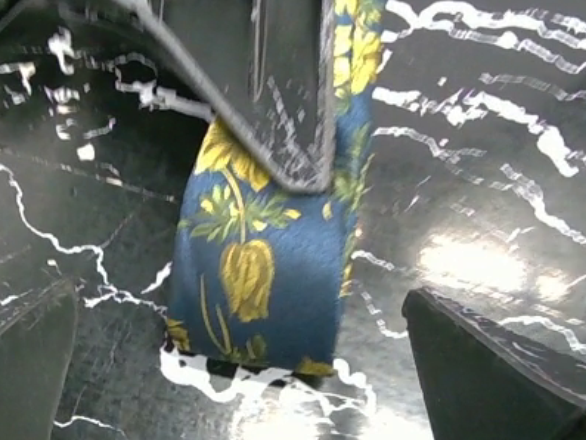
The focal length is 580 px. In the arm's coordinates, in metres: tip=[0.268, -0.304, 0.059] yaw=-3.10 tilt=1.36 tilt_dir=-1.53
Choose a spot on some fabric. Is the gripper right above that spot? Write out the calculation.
Fabric: at (262, 265)
Spot straight below the gripper: (244, 313)
Error right in the picture: about 0.004 m
Error up in the picture: about 0.012 m
Picture right, in the arm's axes = (cos(yaw), sin(yaw)) = (cos(-3.10), sin(-3.10)) = (-0.999, -0.042)
Picture up, in the arm's axes = (-sin(yaw), cos(yaw)) = (0.042, -0.999)
Move = error right * picture right + error up * picture up = 0.004 * (-0.999, -0.042) + 0.012 * (0.042, -0.999) = (-0.003, -0.012) m
Target = tip + move = (0.268, -0.304) + (-0.003, -0.012) = (0.265, -0.316) m
Length of the move = sqrt((-0.003)^2 + (-0.012)^2) = 0.012 m
Lined up (within 0.02 m)? 0.012 < 0.02, so yes
